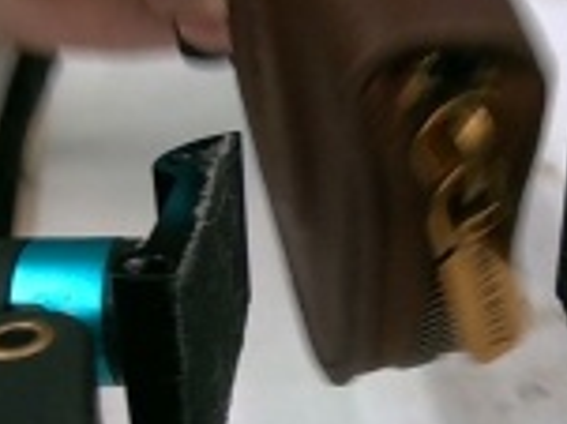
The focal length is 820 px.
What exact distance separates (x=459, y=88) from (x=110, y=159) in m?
0.304

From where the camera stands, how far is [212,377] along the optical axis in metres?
0.093

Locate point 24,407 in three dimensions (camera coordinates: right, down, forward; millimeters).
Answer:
(-21, 16, 67)

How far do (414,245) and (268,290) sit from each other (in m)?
0.181

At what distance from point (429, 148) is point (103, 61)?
39.2 cm

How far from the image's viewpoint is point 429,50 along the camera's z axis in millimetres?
105

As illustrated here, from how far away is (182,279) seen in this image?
0.270 ft

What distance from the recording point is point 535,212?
0.971ft

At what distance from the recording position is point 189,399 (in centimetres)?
8.5

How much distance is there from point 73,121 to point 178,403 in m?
0.363

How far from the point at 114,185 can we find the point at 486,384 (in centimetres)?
20.0

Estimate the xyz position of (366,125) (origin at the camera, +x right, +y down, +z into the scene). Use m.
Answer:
(0.011, -0.012, 0.110)

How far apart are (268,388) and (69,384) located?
0.197 metres

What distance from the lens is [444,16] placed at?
10.6cm

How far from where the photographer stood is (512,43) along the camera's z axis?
0.344ft

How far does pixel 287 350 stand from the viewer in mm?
272

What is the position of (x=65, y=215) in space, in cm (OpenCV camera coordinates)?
(-9.4, 0.2, 36.5)

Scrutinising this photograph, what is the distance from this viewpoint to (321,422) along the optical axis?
0.247 meters
